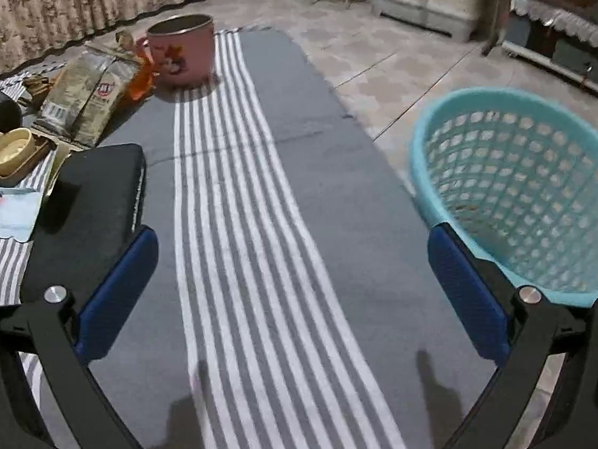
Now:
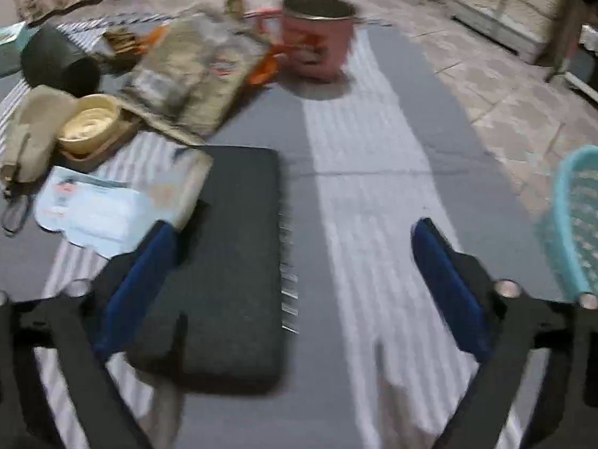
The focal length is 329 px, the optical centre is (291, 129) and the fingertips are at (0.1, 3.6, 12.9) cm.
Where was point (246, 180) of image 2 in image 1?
[106, 168]
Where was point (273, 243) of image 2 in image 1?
[122, 208]
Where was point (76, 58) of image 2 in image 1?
[0, 101]
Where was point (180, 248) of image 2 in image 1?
[54, 221]
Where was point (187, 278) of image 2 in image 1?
[56, 240]
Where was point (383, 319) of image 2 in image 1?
[212, 263]
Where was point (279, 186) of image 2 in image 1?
[139, 170]
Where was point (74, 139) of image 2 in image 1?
[0, 162]
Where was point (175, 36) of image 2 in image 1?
[70, 72]
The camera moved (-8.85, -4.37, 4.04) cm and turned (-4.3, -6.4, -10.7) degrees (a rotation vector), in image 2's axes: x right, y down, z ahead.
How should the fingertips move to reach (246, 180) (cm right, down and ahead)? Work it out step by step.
Same point in image 1: (106, 168)
Lens distortion: too large to triangulate
Estimated depth ≈ 20.4 cm
Right of the camera = (x - centre x) × depth / focal length = (246 - 291) × 20.4 / 329 = -2.8 cm
Down from the camera = (y - centre y) × depth / focal length = (180 - 129) × 20.4 / 329 = 3.2 cm
Offset = (right, down, depth) - fingertips = (-2.8, 3.2, 20.4) - (0.1, 3.6, 12.9) = (-2.9, -0.4, 7.5) cm
Between the fingers? no
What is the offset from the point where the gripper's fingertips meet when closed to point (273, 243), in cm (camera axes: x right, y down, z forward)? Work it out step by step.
Same point in image 1: (122, 208)
Lens distortion: too large to triangulate
Estimated depth ≈ 17.1 cm
Right of the camera ≈ -1.0 cm
Down from the camera ≈ 6.2 cm
Offset = (right, down, depth) - fingertips = (-1.0, 6.2, 17.1) - (0.1, 3.6, 12.9) = (-1.1, 2.6, 4.2) cm
Between the fingers? no
